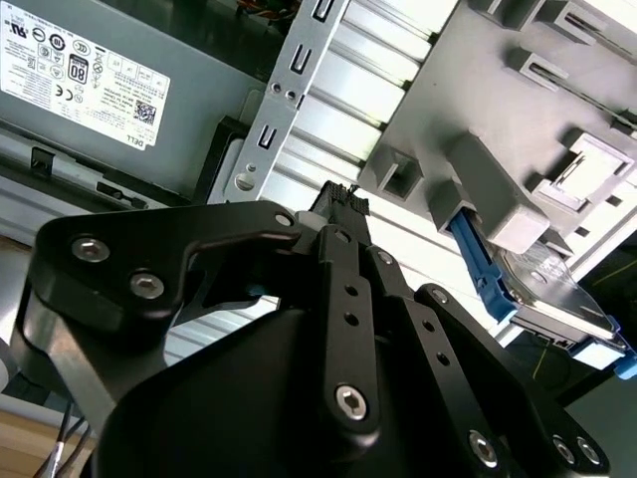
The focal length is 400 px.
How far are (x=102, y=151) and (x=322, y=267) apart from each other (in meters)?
0.166

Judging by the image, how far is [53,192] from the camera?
209 mm

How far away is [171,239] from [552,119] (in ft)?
1.156

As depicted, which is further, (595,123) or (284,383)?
(595,123)

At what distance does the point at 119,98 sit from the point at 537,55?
0.284m

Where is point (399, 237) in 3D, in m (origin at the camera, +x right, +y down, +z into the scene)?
(0.086, 0.000, 0.412)

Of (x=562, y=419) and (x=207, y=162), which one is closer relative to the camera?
(x=562, y=419)

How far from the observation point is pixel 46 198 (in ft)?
0.698

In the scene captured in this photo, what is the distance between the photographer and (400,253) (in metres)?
0.423

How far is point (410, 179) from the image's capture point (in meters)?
0.338

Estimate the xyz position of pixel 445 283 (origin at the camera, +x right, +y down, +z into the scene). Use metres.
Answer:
(0.144, 0.052, 0.441)

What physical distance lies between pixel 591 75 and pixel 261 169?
11.39 inches

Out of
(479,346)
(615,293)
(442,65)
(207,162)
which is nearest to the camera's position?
(479,346)

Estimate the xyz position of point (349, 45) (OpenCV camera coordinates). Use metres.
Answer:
(0.026, -0.154, 0.316)

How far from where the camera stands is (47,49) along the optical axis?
0.596ft

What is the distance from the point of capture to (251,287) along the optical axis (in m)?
0.112

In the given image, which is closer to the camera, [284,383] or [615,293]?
[284,383]

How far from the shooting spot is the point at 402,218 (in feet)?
1.311

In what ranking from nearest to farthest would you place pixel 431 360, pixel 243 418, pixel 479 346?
pixel 243 418 → pixel 431 360 → pixel 479 346

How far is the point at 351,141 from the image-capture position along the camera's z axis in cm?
35.9

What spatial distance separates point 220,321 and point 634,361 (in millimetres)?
400

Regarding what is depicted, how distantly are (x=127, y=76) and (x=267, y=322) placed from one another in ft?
0.528

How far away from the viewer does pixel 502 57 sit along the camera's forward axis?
309 millimetres
